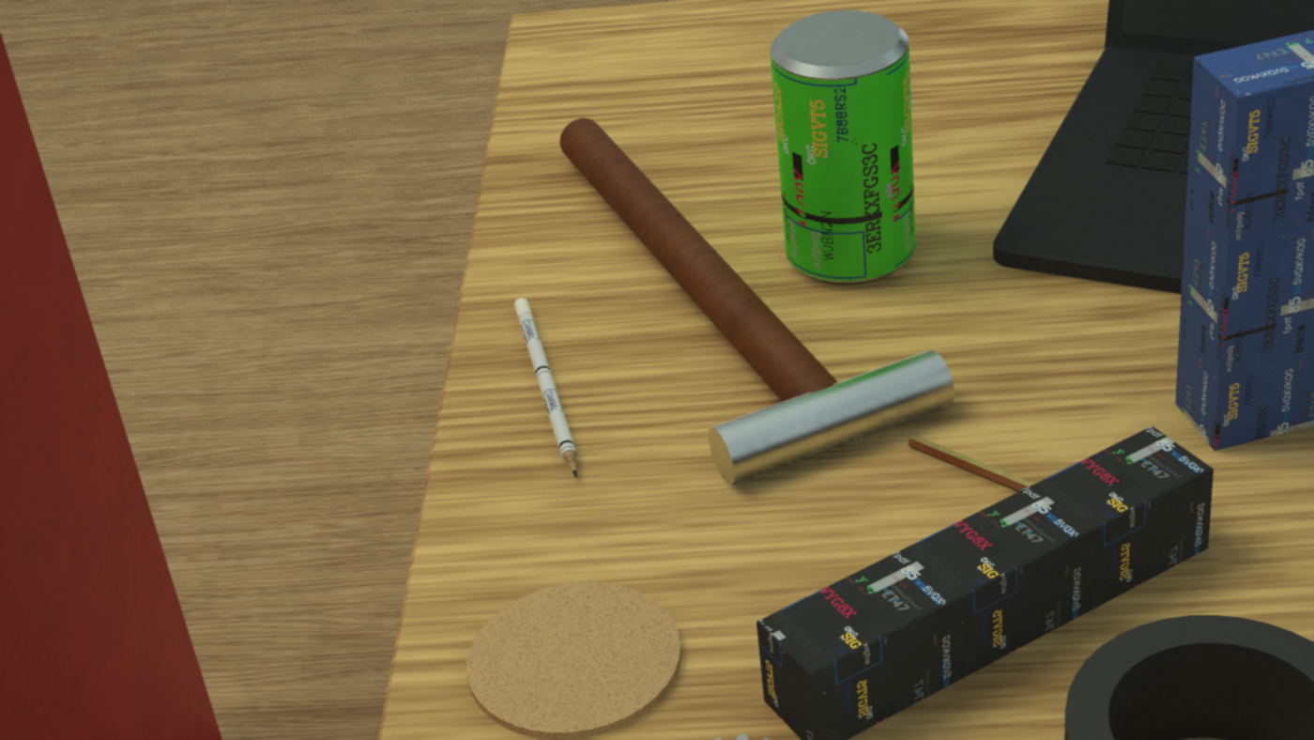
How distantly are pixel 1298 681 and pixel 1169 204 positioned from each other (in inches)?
14.62

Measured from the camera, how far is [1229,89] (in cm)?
81.2

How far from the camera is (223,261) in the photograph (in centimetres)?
237.4

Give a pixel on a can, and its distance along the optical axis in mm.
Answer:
(845, 146), 991 mm

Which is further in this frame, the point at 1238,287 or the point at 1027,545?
the point at 1238,287

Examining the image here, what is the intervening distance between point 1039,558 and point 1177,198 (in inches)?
12.62

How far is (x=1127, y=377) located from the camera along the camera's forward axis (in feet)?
3.14

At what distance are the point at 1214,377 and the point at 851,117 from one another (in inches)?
8.34

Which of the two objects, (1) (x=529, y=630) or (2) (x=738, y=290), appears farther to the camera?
(2) (x=738, y=290)

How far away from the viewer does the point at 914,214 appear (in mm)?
1046

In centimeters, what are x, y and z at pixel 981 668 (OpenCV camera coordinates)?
(12.6, 11.6, 81.4)

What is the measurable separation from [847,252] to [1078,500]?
24.0 centimetres

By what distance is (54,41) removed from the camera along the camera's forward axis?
2.90 m

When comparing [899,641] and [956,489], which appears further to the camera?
[956,489]

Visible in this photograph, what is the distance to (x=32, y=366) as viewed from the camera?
1378mm

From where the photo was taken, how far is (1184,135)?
1102mm

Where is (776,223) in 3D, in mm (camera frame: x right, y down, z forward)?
(63, -77, 1096)

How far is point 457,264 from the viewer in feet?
7.61
